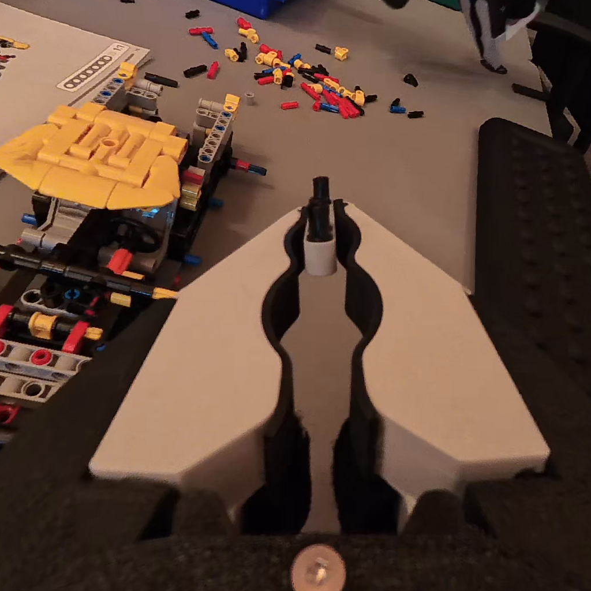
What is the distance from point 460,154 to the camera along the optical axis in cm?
38.2

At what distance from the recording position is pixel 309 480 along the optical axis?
0.197 m

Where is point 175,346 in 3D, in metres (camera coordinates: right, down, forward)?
(-0.021, 0.008, 0.087)

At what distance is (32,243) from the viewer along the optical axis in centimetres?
21.2

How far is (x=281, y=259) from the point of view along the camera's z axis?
10.6cm

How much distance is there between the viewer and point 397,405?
0.242 ft

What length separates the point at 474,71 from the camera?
1.663ft

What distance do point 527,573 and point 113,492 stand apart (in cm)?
5.1

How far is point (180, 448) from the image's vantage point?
2.77 inches

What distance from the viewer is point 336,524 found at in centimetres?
18.9

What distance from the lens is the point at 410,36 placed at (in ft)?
1.744

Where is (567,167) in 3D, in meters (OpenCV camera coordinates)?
(0.232, -0.111, 0.371)

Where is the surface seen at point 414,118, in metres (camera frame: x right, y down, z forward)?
(0.109, -0.164, 0.403)
